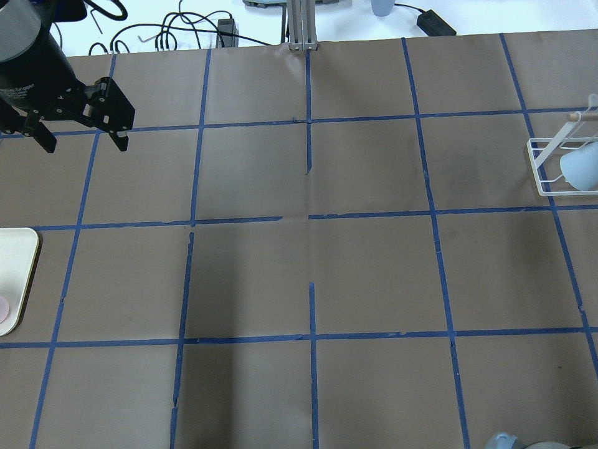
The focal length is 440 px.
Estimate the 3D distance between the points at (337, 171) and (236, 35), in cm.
55.4
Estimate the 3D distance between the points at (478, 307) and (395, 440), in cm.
27.6
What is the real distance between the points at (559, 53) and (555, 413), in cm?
79.8
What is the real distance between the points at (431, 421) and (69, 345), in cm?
65.6
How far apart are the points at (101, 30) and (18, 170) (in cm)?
50.6
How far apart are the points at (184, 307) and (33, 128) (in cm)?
42.8
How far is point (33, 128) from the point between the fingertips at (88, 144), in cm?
6.4
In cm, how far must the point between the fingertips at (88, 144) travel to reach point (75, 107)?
8.7
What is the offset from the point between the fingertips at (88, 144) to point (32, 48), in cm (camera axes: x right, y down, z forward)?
2.8, -5.6, -16.0
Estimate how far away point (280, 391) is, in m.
0.75
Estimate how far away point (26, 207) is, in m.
0.94
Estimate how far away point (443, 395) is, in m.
0.73
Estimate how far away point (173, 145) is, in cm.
98.1
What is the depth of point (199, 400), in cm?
75.0
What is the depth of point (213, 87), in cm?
103.9
